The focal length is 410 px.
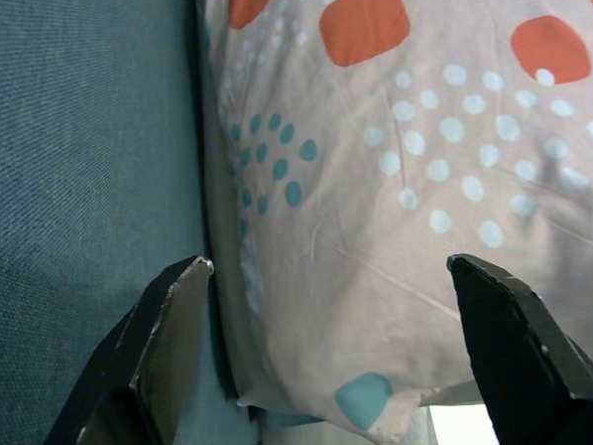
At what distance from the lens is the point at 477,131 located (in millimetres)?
234

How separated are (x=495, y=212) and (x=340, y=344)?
0.113 m

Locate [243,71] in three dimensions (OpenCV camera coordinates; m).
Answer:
(-0.041, -0.117, 0.315)

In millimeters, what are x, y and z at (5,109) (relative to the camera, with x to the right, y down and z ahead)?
(-81, -31, 114)

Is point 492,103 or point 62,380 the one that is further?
point 492,103

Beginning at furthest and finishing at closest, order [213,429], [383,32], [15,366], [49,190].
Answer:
[213,429] → [383,32] → [49,190] → [15,366]

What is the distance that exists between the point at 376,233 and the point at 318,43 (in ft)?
0.470

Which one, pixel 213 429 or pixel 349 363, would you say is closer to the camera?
pixel 349 363

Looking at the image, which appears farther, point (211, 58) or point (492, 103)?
point (211, 58)

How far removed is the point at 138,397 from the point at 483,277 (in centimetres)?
7.6

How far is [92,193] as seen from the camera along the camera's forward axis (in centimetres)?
15.8

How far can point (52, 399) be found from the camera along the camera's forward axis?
11.5 cm

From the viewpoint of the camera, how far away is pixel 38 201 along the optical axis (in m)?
0.123

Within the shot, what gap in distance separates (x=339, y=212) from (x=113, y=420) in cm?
18.8

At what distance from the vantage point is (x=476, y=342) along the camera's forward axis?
3.69 inches

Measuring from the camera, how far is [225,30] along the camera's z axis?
334 millimetres

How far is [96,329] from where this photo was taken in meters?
0.145

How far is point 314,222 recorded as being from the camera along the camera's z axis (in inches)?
9.81

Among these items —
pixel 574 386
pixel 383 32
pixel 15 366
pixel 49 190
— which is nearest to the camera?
pixel 574 386

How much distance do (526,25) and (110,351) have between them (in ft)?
0.957

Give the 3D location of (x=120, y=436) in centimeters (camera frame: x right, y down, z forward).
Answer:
(-3.0, 3.6, 6.9)

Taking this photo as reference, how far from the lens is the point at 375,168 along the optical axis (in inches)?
9.46

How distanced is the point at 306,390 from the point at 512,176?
0.555 feet
